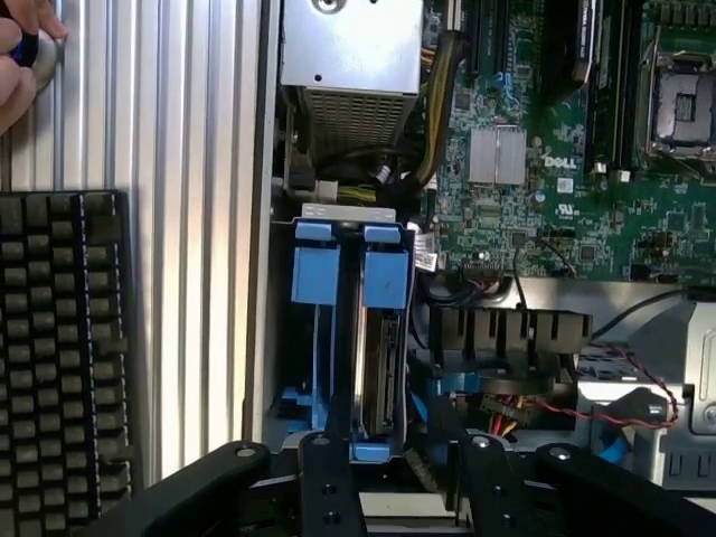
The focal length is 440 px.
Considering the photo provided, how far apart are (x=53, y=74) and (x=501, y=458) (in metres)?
0.43

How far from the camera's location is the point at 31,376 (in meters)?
0.33

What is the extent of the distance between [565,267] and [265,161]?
0.26m

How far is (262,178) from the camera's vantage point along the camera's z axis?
0.19 m

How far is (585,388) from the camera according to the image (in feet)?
0.92

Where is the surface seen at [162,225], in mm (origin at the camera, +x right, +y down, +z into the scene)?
(-161, -40, 363)

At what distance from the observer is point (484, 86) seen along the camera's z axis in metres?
0.35

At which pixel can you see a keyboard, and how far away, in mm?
(62,358), 326 mm

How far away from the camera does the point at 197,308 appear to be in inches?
14.51

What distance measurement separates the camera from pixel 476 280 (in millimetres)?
349

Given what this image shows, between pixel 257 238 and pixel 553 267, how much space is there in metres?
0.26

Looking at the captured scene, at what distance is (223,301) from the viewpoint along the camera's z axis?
1.210ft

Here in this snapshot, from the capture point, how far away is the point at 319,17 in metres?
0.20

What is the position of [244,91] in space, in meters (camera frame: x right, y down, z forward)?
(-0.093, -0.151, 0.362)

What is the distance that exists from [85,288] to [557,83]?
1.224 feet

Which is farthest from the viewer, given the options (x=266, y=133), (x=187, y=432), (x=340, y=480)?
(x=187, y=432)

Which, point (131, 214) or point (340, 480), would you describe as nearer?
point (340, 480)

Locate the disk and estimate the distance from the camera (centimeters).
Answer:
(384, 370), 22.0 centimeters

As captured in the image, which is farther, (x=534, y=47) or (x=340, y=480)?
(x=534, y=47)
